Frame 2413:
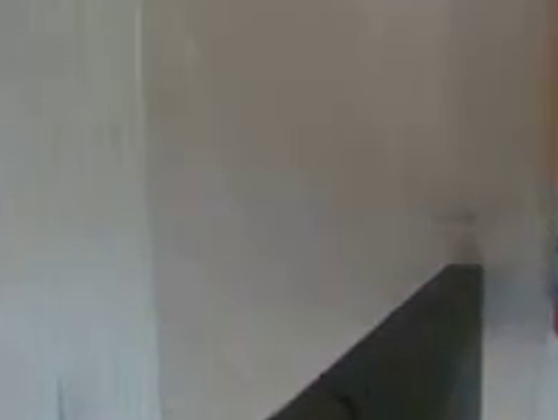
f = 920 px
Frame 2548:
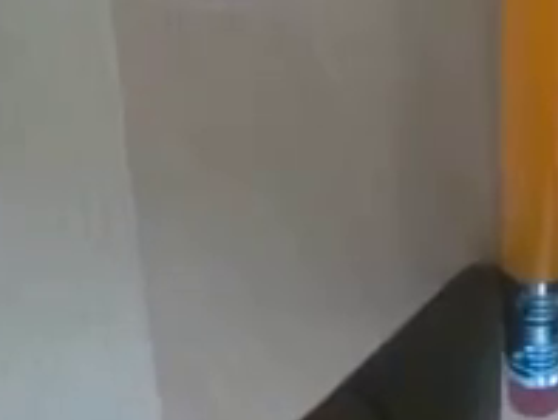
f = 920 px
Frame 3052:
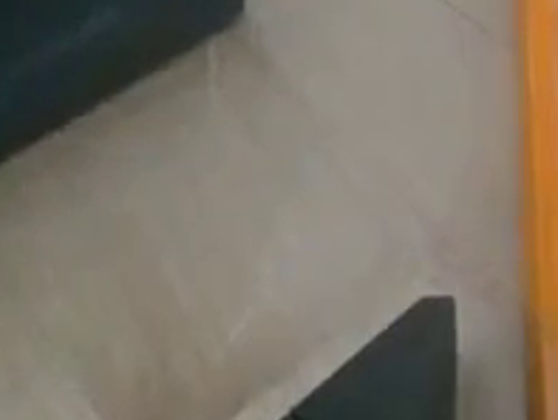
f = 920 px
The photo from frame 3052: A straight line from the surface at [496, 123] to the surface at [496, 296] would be 3 centimeters long.
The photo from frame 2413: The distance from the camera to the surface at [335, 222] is 10 centimeters.
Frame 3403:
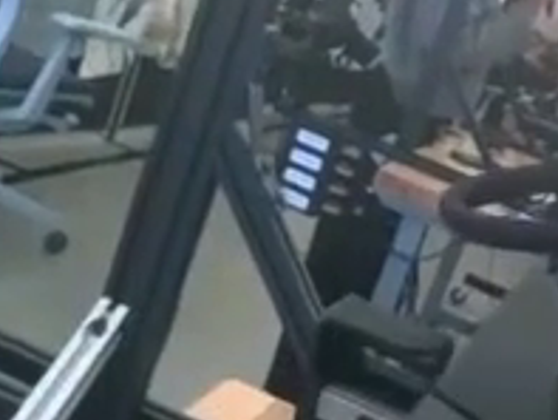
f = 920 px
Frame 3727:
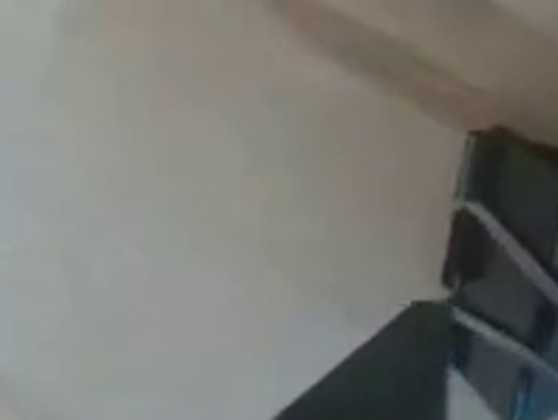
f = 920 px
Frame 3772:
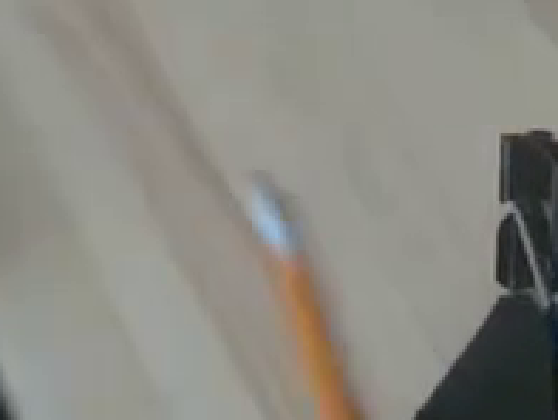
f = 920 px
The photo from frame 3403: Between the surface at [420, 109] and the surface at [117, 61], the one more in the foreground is the surface at [420, 109].
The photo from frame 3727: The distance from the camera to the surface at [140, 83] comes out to 13 centimeters.
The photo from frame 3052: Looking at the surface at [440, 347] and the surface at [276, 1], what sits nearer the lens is the surface at [440, 347].
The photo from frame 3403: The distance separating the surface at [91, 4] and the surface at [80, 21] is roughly 23 centimeters.
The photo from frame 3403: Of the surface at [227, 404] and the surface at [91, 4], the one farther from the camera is the surface at [91, 4].
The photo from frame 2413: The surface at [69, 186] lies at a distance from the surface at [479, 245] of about 4 centimeters.
